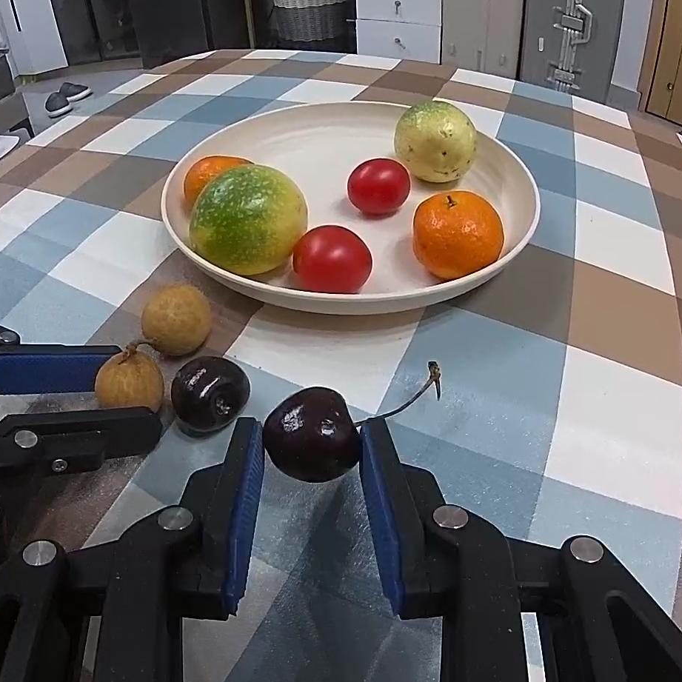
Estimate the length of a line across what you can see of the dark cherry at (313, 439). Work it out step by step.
Real size ≈ 2.9 cm
Endpoints: (288, 397), (336, 478)
Size in the image = √((336 - 288)² + (478 - 397)²) = 94 px
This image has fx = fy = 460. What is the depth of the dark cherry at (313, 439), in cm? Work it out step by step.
Distance from the camera = focal length × real size / size in the image = 460 × 2.9 / 94 = 14.2 cm
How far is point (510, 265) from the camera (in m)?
0.236
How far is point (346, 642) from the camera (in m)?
0.122
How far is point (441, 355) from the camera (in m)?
0.199
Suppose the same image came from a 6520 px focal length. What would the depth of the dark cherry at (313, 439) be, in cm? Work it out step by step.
Distance from the camera = focal length × real size / size in the image = 6520 × 2.9 / 94 = 201.1 cm
